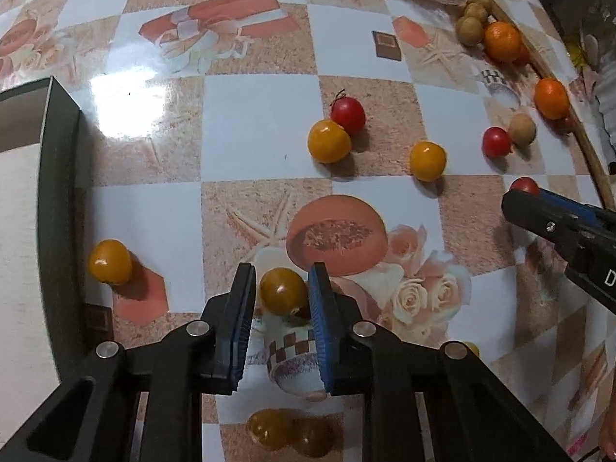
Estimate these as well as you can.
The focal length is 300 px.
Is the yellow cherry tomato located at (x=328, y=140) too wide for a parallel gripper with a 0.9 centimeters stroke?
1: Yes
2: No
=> 1: Yes
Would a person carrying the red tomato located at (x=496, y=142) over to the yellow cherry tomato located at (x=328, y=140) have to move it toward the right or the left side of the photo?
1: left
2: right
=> 1: left
